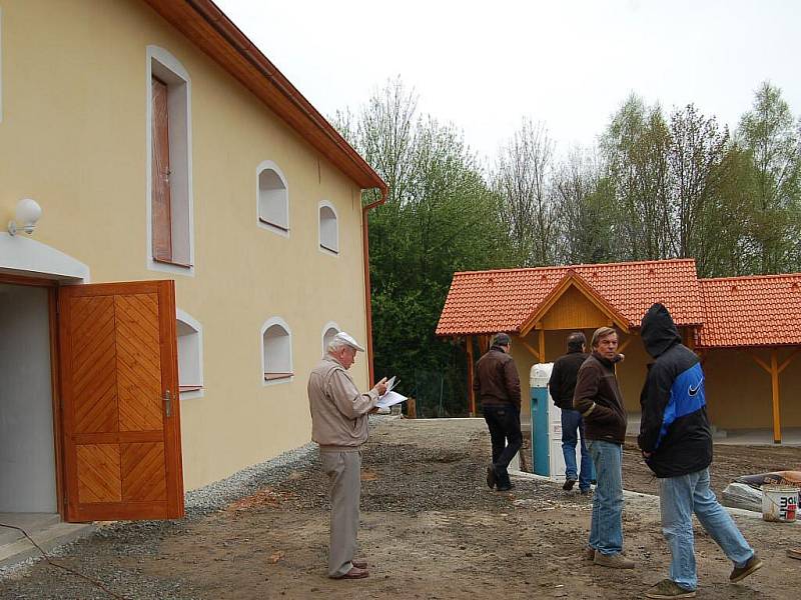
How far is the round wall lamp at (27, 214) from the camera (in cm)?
632.8
